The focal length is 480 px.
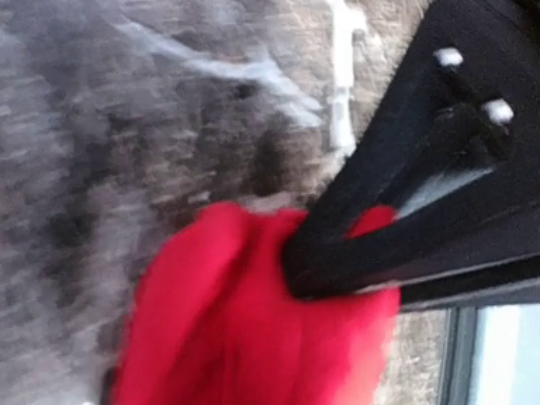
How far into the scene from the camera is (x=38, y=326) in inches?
3.18

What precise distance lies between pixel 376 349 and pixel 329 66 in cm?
9.7

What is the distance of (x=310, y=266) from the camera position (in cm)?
10.8

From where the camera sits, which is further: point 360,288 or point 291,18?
point 291,18

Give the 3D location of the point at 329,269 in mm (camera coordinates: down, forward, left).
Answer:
(14, 104, -13)

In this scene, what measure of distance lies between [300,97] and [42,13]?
80mm

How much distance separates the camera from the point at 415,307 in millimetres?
107

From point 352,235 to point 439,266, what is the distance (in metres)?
0.026

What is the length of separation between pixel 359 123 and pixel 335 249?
0.248ft

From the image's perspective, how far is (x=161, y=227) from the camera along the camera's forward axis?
0.104 m

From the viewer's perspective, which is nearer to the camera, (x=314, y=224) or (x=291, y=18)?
(x=314, y=224)

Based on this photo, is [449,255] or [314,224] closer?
[449,255]

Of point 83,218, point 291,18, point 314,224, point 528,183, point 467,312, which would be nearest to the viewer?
point 528,183

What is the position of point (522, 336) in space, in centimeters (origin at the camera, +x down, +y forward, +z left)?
(9.4, 31.1, -18.6)

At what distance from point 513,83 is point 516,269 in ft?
0.111

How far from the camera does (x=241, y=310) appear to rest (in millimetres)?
106

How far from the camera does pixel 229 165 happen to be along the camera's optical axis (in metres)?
0.121

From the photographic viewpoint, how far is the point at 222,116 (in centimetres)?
12.0

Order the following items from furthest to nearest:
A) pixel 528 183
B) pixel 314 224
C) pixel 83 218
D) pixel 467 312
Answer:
pixel 467 312 → pixel 314 224 → pixel 83 218 → pixel 528 183

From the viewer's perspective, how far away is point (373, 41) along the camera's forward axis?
18.3 centimetres

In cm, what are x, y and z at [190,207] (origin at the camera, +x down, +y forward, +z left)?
(0.1, 11.1, 1.8)

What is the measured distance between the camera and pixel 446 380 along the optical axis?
0.212m
